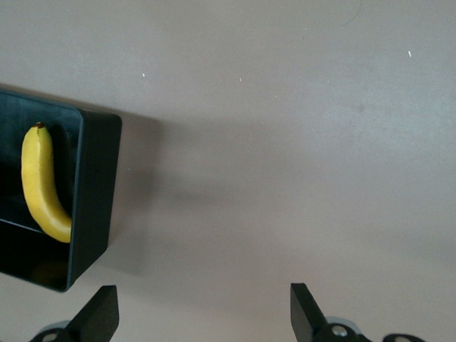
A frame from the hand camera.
Give the distance from the end effector fingertips to the box at pixel 93,189. (in centimeters)
The straight-line distance between the gripper tips and the box at pixel 93,189 is 27.5 centimetres.
